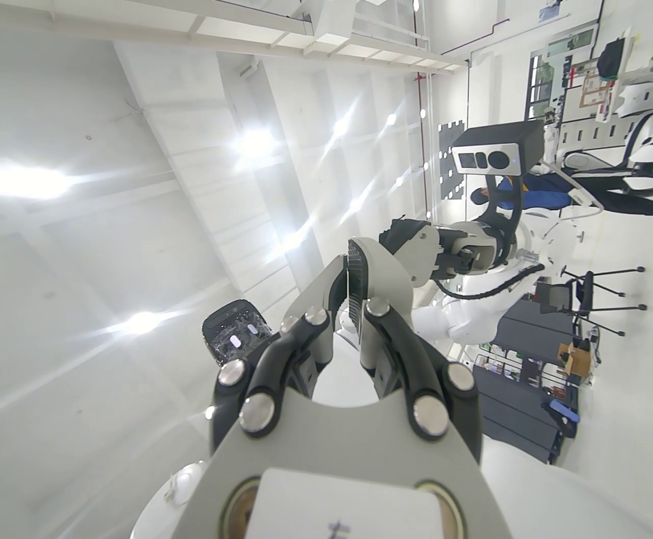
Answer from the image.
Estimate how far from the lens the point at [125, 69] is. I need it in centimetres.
Estimated at 274.9 cm.
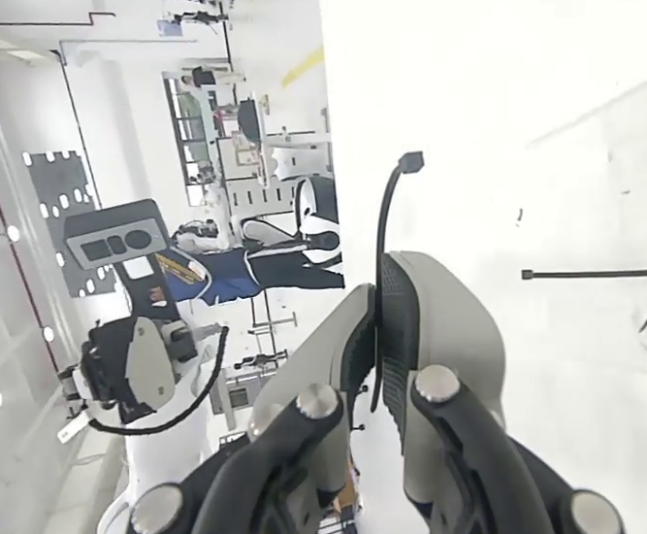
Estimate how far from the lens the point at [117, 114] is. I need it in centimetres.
Estimated at 621.2 cm.
